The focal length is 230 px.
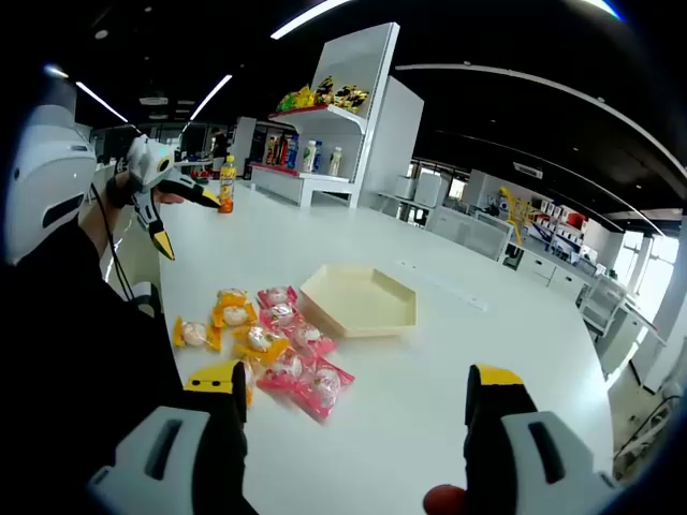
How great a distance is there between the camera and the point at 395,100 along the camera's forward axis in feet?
8.559

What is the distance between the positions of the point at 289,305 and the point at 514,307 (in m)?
0.602

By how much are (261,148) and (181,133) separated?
286.9 centimetres

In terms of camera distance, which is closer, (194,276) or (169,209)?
(194,276)

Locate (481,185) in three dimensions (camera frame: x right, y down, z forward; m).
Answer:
(3.784, -2.166, 5.683)

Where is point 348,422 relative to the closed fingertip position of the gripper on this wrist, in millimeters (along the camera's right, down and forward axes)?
(-17, 119, 66)

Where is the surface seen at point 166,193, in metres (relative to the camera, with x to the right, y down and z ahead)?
(-0.343, -0.119, 0.298)

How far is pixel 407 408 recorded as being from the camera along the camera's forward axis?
0.221 metres

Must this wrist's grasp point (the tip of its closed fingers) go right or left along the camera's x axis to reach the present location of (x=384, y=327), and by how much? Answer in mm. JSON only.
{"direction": "right", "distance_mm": 33}

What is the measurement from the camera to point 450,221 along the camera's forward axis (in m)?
1.156

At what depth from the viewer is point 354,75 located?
3.586 feet

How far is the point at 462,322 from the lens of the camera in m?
0.419

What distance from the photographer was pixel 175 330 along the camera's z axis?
0.690 feet

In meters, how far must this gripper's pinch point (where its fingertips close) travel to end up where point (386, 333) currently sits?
0.204

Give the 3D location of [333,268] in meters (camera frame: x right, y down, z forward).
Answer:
(-0.041, 0.022, 0.459)

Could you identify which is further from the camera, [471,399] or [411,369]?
[411,369]

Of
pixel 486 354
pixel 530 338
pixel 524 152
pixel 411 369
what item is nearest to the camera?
pixel 411 369

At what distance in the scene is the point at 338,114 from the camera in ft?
3.160

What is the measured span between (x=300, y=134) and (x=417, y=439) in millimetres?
1690

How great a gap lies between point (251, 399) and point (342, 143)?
4.352 ft

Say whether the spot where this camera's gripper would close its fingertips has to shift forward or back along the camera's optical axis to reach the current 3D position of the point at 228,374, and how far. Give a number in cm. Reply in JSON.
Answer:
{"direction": "back", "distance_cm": 4.6}

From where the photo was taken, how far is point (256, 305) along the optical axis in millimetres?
335

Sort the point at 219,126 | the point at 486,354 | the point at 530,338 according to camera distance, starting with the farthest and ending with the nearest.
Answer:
the point at 219,126 → the point at 530,338 → the point at 486,354

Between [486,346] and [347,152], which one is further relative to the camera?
[347,152]

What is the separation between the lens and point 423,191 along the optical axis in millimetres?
2497

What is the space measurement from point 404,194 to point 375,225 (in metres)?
1.895

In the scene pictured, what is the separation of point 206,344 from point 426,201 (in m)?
2.613
